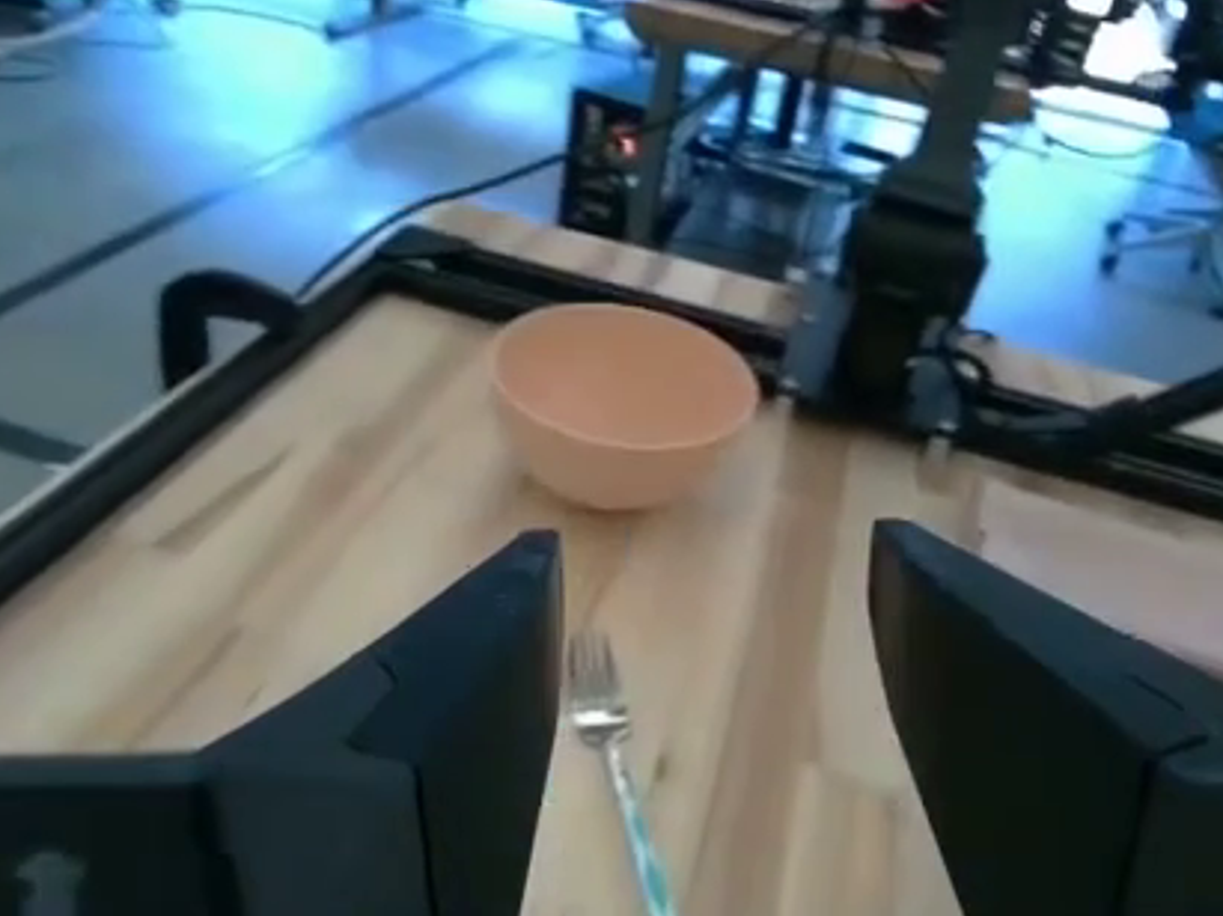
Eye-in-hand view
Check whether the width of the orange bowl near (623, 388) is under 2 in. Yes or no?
no

